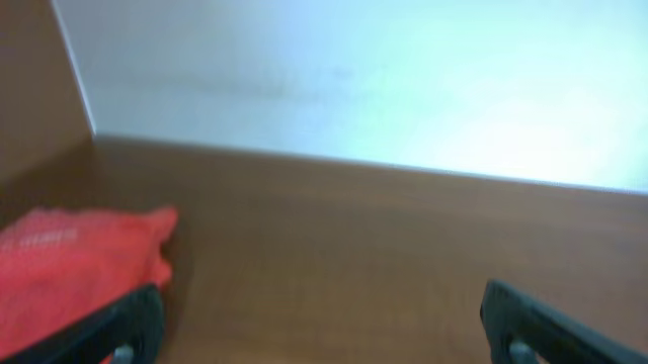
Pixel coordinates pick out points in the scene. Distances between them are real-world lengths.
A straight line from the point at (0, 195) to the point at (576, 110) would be 94 centimeters long.
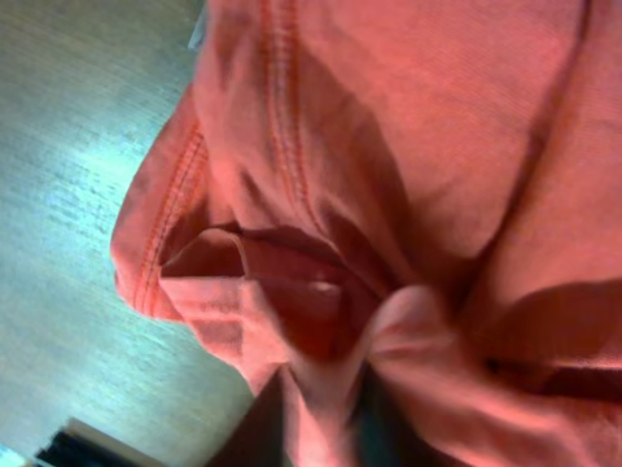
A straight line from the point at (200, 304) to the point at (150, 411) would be 15 centimeters long.
